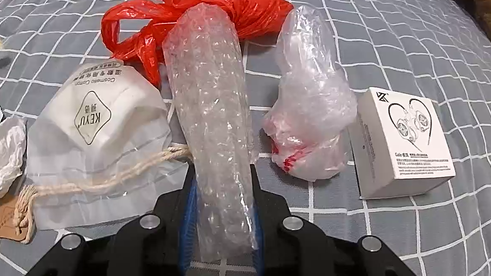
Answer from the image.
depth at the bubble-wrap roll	11.9 centimeters
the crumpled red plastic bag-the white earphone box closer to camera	the white earphone box
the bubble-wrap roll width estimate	3.1 centimeters
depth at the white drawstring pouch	13.3 centimeters
